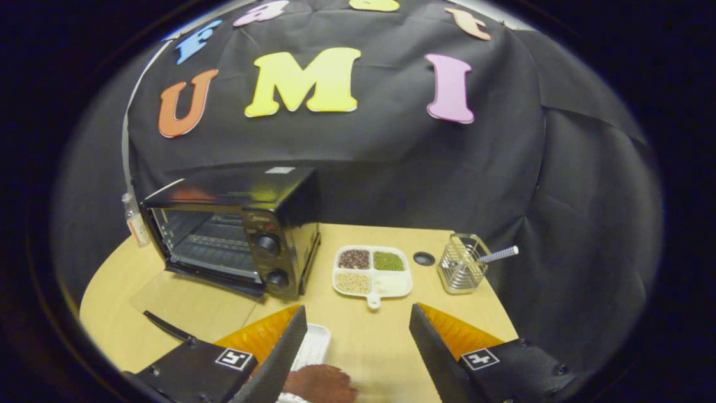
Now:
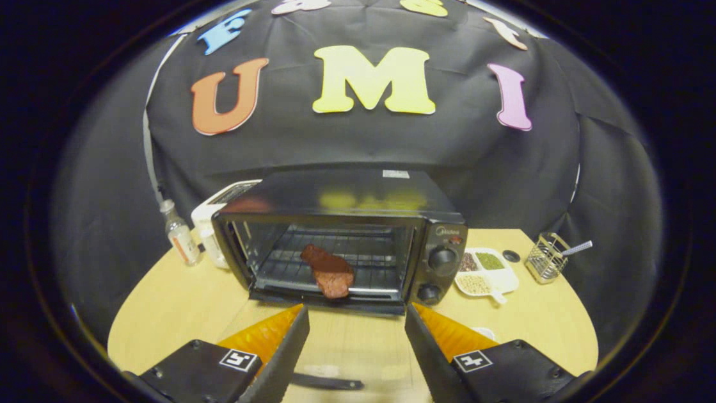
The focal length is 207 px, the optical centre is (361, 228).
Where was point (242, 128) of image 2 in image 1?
[192, 132]
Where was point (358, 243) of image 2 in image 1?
hidden
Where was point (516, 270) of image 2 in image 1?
[417, 274]
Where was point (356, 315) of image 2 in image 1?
[232, 293]
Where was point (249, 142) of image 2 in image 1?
[197, 144]
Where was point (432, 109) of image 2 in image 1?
[353, 106]
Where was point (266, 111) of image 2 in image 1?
[212, 116]
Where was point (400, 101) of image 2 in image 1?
[321, 101]
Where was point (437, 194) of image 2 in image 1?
[290, 186]
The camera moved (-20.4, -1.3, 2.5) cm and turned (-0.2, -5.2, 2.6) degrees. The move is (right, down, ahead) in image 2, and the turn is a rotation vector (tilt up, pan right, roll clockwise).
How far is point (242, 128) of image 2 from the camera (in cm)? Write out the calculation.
Same point in image 1: (192, 132)
Lens distortion: too large to triangulate
Estimated depth ≈ 49.5 cm
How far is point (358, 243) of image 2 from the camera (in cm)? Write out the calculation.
Same point in image 1: hidden, so can't triangulate
Estimated depth ≈ 44.6 cm
